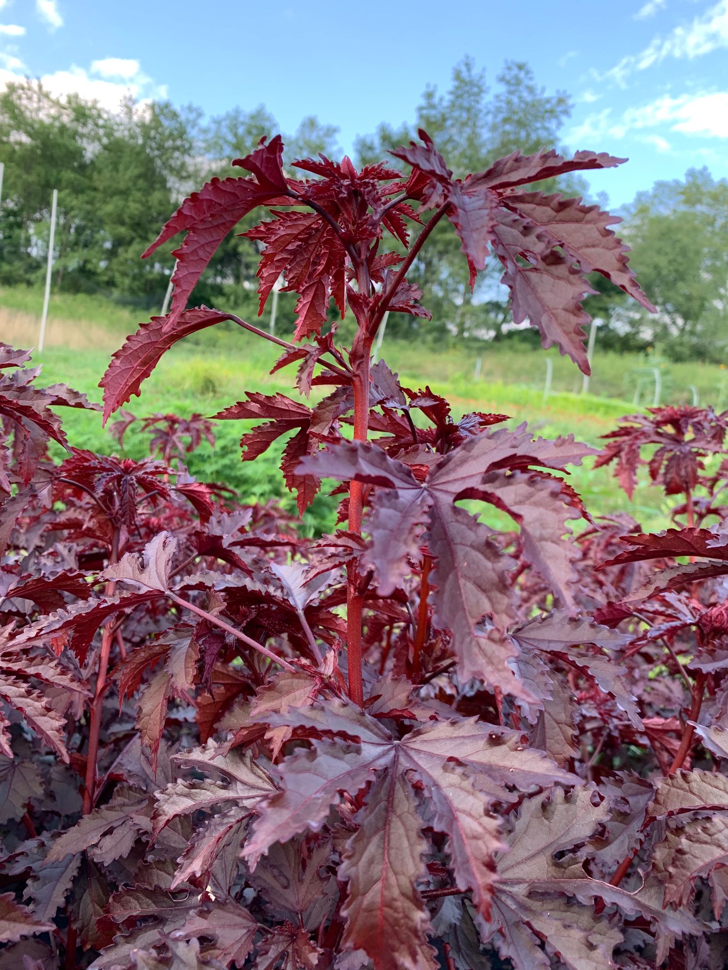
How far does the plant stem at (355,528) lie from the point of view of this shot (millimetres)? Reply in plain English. That's 533 mm.
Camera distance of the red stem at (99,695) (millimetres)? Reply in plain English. About 687 mm from the camera.
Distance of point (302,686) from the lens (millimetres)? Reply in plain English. I'd estimate 507 mm.
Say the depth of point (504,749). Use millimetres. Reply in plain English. That's 448 mm.
